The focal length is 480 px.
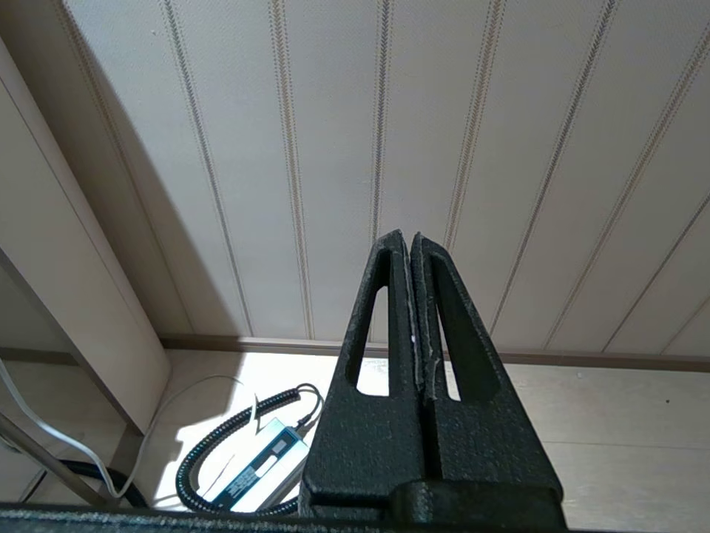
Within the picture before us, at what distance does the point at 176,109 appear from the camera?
1.626 ft

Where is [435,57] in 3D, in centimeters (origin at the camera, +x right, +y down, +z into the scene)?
(7.2, -18.4, 42.0)

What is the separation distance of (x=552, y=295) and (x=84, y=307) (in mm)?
582

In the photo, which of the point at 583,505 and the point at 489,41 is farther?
the point at 583,505

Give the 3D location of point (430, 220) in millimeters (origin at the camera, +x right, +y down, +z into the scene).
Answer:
(89, -53, 559)

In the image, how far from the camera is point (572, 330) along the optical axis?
687mm

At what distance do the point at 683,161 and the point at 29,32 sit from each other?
2.109ft

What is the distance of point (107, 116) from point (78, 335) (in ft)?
0.80

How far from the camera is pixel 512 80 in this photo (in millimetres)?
426

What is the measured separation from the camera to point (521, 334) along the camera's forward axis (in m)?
0.71

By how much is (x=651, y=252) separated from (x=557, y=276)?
109 millimetres

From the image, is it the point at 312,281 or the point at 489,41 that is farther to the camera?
the point at 312,281

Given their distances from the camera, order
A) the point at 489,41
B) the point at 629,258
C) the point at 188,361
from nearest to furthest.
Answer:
the point at 489,41 → the point at 629,258 → the point at 188,361

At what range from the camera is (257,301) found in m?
0.72

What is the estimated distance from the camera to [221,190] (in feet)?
1.86

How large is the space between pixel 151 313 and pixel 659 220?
72.3 centimetres

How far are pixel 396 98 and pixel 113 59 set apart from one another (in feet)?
0.90

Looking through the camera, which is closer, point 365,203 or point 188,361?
point 365,203

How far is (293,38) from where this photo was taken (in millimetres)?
426

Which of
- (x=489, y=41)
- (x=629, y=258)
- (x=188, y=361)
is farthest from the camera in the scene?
(x=188, y=361)

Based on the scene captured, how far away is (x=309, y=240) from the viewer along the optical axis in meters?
0.61

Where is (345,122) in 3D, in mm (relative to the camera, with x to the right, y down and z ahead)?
(-8, -144, 479)

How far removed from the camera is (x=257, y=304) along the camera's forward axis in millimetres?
726
